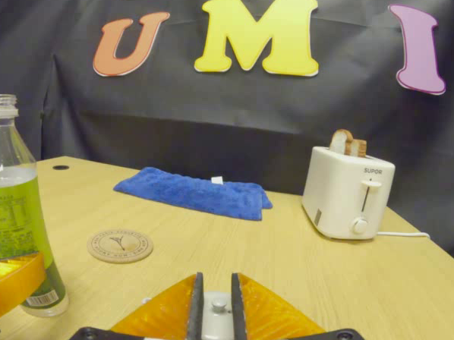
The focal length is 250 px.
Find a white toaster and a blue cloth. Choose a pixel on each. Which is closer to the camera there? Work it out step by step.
White toaster: pixel (350, 181), depth: about 38.8 cm
Blue cloth: pixel (235, 199), depth: about 55.6 cm
Depths: 38.8 < 55.6
Closer: white toaster
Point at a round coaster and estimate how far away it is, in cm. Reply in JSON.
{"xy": [117, 245], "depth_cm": 31.4}
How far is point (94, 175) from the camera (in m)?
0.678
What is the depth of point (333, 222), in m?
0.412
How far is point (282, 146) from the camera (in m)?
0.672
